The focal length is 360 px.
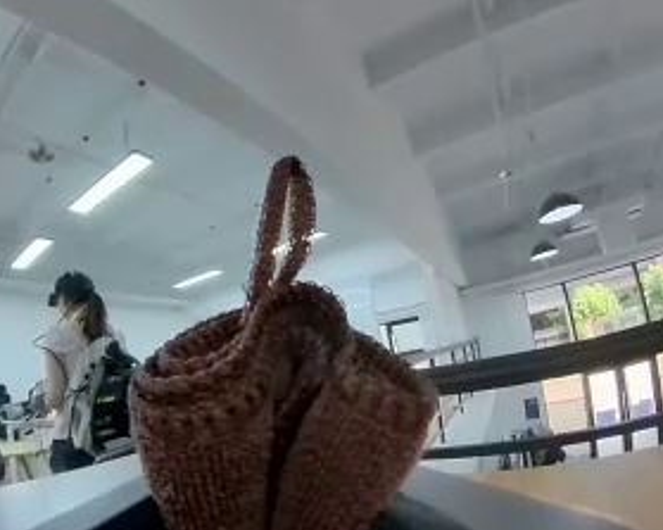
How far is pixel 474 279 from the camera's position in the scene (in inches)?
310.76

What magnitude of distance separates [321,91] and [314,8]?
1101mm

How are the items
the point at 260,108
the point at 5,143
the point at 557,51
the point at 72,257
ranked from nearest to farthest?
1. the point at 260,108
2. the point at 5,143
3. the point at 557,51
4. the point at 72,257

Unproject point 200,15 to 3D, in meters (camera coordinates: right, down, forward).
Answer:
(-0.502, -1.057, 1.262)

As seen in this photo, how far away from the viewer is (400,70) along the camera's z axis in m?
3.527

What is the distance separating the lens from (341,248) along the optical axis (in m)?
7.179

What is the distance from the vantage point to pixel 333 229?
21.251 feet

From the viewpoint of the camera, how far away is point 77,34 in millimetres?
886

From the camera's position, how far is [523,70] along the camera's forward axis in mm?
3849

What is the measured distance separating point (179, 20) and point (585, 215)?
7827 millimetres

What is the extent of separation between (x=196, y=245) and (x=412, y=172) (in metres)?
4.412

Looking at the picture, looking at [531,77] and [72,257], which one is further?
[72,257]

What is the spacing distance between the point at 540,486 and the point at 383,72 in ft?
12.549

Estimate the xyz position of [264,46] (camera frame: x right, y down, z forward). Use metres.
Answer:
(-0.314, -1.169, 1.727)

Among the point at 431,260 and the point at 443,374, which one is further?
the point at 431,260

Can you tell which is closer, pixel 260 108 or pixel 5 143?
pixel 260 108

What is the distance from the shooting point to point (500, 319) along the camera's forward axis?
7793mm

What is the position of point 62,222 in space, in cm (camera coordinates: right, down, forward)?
(-426.9, -72.2, 474.5)

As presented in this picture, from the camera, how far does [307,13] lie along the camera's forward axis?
2543 mm

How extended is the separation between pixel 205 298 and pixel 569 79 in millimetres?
7323

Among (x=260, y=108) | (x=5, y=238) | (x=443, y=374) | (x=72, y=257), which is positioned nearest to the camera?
(x=443, y=374)

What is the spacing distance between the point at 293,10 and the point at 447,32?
181.9 cm

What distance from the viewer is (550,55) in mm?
3641
